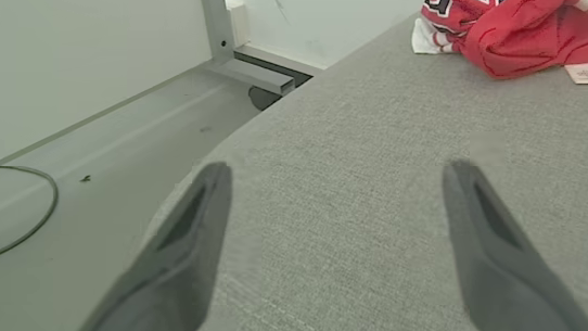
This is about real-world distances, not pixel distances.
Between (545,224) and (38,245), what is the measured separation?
748mm

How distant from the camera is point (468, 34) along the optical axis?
0.379 meters

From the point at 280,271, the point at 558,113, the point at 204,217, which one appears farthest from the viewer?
the point at 558,113

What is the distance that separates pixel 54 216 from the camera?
86.2cm

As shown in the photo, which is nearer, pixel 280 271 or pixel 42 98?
pixel 280 271

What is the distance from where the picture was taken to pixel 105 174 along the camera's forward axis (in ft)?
3.125

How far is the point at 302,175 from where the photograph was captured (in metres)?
0.333

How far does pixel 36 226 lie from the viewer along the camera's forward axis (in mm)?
847

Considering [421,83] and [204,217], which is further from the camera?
[421,83]

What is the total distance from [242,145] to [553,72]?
0.766ft

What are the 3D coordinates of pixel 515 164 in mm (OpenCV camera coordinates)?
(131, -1, 302)

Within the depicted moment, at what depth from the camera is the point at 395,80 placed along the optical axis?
404mm

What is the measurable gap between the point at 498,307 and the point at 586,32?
0.364 meters

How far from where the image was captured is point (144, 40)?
3.137 ft

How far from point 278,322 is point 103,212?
665 millimetres

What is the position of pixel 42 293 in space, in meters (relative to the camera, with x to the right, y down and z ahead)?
(-0.334, 0.171, 0.723)

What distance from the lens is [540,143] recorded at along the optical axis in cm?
31.1

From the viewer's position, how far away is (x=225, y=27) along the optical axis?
3.455 feet

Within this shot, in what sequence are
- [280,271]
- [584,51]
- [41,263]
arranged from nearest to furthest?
[280,271] < [584,51] < [41,263]

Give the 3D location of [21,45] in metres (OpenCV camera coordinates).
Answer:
(-0.401, -0.179, 0.797)

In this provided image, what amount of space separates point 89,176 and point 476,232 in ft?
3.101

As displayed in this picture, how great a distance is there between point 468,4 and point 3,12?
675 millimetres

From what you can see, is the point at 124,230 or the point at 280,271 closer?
the point at 280,271
